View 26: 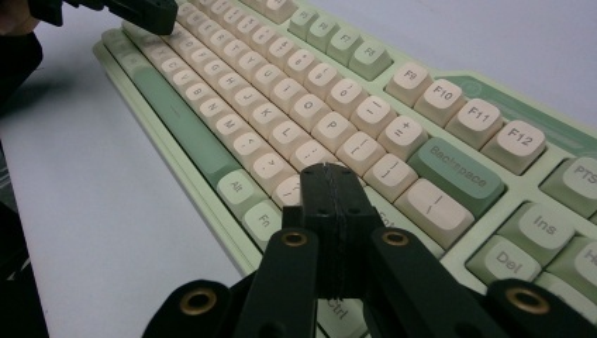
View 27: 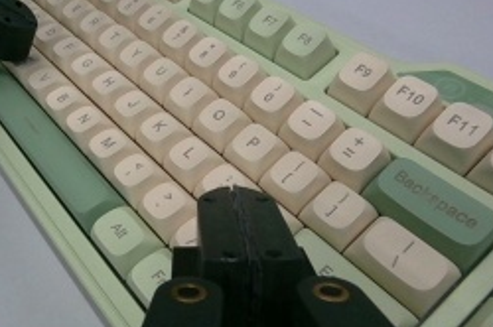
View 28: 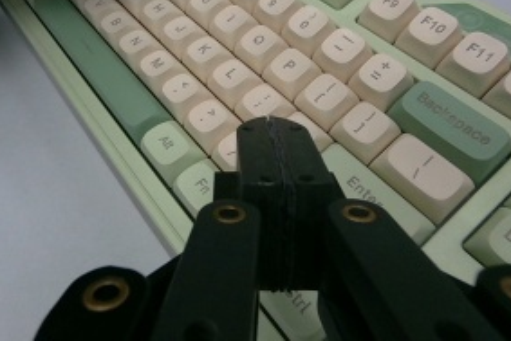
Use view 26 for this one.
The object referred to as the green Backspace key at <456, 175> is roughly 36 millimeters long.
